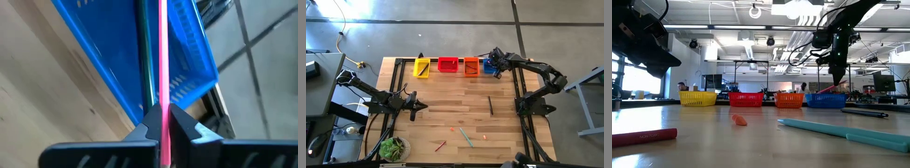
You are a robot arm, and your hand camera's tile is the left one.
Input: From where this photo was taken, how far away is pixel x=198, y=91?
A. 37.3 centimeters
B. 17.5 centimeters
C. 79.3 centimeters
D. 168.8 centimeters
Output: B
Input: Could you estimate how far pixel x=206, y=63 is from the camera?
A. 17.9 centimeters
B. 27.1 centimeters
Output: A
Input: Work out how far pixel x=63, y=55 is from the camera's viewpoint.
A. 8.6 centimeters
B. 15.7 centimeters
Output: B
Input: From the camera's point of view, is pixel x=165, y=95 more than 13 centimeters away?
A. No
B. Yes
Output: A
